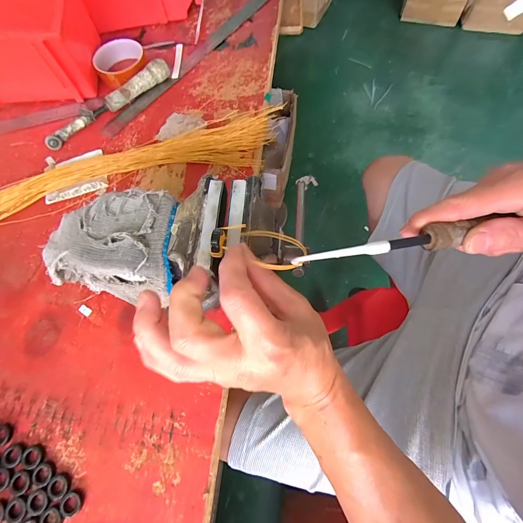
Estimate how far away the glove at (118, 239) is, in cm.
27.6
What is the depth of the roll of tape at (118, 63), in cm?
48.5
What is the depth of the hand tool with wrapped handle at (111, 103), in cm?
45.3
